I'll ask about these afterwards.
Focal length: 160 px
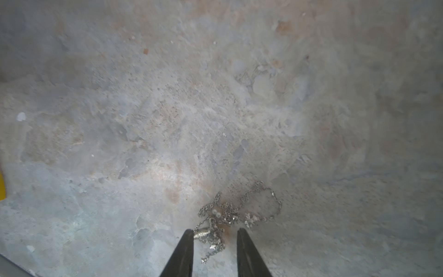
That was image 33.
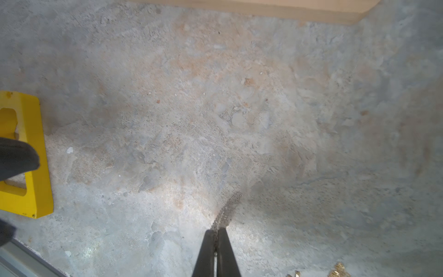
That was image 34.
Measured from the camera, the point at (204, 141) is 0.150 meters away.
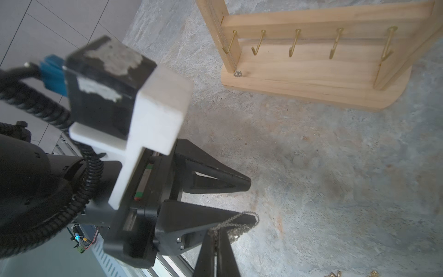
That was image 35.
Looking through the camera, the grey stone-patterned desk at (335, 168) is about 0.213 meters away.
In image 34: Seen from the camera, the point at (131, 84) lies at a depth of 0.164 meters.
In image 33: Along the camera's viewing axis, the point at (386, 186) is 0.098 meters out.
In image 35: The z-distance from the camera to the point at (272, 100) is 0.266 meters.
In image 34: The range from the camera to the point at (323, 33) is 0.130 meters.
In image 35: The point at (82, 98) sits 0.066 meters from the camera.
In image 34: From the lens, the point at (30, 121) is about 0.179 meters away.
